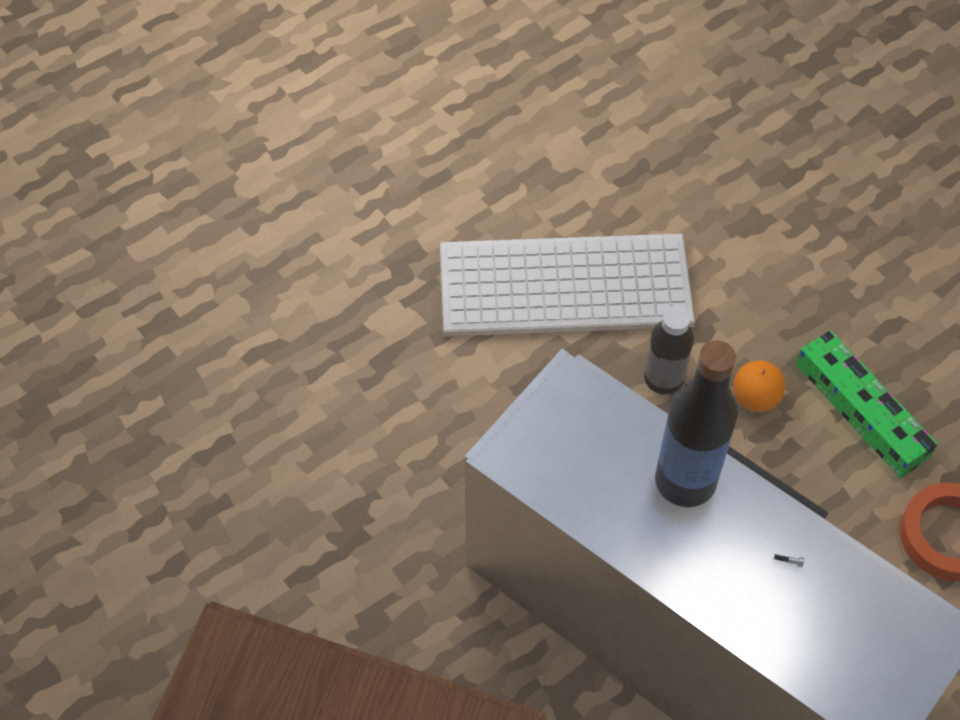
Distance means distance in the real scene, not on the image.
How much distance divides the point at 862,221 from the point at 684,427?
0.71 m

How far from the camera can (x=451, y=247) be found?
1955mm

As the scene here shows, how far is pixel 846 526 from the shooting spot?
5.854 feet

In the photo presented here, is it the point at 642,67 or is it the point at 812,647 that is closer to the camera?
the point at 812,647

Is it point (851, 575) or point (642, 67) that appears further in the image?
point (642, 67)

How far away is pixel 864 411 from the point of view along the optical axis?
1816mm

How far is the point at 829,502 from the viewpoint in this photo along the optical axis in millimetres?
1799

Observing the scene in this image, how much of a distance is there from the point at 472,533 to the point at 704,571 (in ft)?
0.94

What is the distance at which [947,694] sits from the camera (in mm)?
1686

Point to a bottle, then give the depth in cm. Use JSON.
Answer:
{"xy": [669, 352], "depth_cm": 179.0}

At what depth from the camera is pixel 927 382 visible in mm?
1879

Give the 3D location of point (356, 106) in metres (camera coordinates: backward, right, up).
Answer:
(-2.089, -0.162, 0.332)

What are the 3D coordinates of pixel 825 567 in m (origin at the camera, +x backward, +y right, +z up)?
(-1.484, 0.321, -0.193)

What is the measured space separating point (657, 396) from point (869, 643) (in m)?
0.49

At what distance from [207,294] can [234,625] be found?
2.007 ft

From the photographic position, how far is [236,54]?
7.001 feet

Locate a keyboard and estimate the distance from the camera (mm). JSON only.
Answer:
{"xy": [562, 284], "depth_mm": 1928}

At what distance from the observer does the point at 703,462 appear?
1434mm

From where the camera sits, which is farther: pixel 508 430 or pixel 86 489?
pixel 86 489
